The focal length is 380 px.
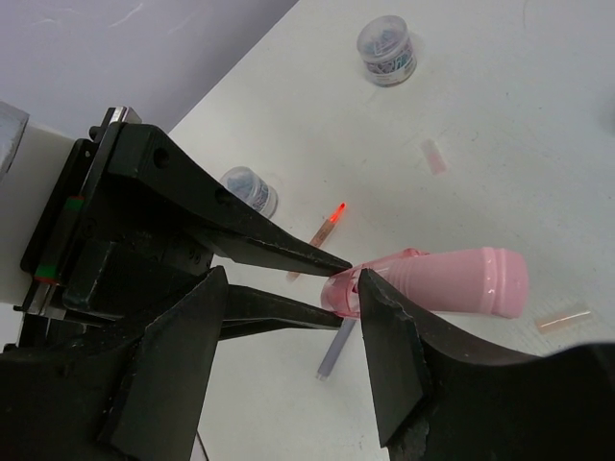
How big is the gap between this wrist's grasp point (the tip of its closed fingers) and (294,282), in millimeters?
284

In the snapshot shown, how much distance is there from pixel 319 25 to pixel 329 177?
0.866ft

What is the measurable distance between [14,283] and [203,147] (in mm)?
500

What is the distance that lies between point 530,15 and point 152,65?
532mm

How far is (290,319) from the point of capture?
6.71 inches

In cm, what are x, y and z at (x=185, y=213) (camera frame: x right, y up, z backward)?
(-4.9, 0.9, -15.0)

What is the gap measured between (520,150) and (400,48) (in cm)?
17.0

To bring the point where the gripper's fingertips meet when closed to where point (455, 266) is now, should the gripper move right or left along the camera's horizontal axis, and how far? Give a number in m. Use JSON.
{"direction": "right", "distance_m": 0.052}

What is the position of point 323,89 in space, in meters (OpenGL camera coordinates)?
(0.021, 0.199, -0.512)

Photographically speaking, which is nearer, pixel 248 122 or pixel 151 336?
pixel 151 336

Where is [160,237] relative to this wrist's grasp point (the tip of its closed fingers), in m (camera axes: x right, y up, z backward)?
(-0.057, 0.016, -0.012)

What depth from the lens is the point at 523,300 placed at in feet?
0.35

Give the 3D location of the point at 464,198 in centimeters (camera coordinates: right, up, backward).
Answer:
(15.7, 3.8, -37.6)

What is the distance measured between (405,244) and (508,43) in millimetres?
253

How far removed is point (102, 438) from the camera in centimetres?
6.5

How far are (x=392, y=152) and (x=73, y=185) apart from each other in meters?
0.36

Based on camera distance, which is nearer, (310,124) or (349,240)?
(349,240)

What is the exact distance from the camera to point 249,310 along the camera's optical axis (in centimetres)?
16.0

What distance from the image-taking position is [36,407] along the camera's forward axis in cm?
5.1

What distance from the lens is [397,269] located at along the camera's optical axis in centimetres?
13.6

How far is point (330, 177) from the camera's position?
0.46 m

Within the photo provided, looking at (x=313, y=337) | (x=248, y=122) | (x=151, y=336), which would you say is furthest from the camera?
(x=248, y=122)

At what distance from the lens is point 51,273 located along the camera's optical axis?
0.12 metres

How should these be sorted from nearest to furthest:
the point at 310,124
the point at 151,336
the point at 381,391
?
the point at 151,336 < the point at 381,391 < the point at 310,124

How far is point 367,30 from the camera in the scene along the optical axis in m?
0.44

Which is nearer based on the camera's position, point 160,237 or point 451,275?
point 451,275

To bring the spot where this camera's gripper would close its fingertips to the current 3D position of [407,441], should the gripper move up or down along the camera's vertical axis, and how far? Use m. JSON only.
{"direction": "down", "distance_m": 0.029}
